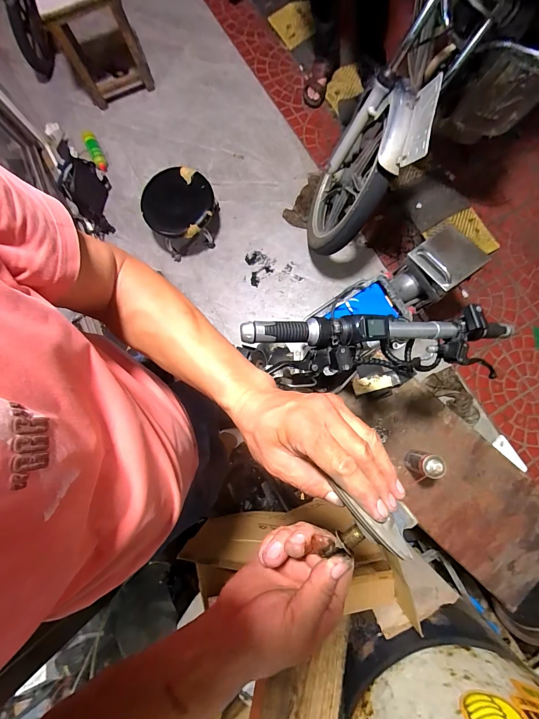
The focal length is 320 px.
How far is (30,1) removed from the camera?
1.498 m

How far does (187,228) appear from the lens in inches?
55.73

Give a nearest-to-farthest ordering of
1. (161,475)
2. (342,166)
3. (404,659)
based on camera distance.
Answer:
1. (161,475)
2. (404,659)
3. (342,166)

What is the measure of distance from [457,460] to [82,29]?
2594mm

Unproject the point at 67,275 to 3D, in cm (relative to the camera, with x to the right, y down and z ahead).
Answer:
(-17.2, -7.1, 28.1)

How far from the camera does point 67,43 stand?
59.82 inches

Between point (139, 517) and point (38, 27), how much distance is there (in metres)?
2.326

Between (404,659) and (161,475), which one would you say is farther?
(404,659)

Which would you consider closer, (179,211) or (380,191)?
(380,191)

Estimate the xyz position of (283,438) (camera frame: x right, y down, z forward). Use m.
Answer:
(0.012, 0.067, 0.265)

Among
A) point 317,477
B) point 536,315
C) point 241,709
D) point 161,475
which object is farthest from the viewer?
point 536,315

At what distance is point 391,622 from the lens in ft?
2.840

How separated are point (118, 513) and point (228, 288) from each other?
4.396 ft

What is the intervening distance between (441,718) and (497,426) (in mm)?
1071

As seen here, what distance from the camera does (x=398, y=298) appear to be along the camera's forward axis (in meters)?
1.251

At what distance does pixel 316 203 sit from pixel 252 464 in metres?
1.229

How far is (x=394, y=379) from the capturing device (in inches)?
40.67

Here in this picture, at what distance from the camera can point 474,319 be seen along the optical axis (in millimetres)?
629

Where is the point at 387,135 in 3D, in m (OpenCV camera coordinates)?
(0.363, -0.685, 1.014)

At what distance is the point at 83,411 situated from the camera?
272 millimetres

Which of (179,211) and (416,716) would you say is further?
(179,211)

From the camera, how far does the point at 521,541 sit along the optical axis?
931 millimetres

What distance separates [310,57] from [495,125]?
3.398 feet
